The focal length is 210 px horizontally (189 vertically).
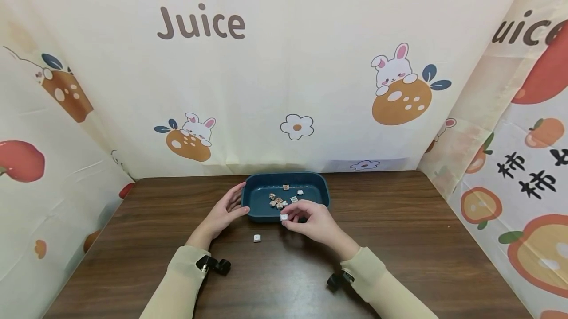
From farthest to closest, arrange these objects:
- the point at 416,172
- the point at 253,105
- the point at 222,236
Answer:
the point at 416,172
the point at 222,236
the point at 253,105

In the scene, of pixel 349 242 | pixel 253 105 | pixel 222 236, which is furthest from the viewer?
pixel 222 236

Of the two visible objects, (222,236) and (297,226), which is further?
(222,236)

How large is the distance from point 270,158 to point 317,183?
169 mm

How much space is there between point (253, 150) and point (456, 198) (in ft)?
1.98

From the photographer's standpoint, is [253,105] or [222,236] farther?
[222,236]

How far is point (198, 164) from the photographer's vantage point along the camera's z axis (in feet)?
2.16

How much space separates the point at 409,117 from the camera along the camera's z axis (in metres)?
0.52

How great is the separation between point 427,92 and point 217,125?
51.2 centimetres

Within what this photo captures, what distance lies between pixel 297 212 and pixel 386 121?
1.125 feet

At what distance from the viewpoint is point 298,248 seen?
1.720ft

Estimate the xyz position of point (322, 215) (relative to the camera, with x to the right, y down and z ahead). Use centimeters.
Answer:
(8.5, 13.6, 45.1)

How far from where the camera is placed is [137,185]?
0.70m

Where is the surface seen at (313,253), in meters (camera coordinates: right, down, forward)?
(0.073, 0.258, 0.513)

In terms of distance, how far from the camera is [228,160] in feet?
2.11

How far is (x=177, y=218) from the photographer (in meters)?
0.58

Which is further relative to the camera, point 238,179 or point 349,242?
point 238,179

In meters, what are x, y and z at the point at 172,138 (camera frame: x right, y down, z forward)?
(-0.315, -0.068, 0.580)

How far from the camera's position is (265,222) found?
581 mm

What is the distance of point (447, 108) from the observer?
51.7 cm

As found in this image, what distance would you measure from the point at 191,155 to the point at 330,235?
1.525 feet

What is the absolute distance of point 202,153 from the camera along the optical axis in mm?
609

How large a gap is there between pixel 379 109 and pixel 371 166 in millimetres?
235
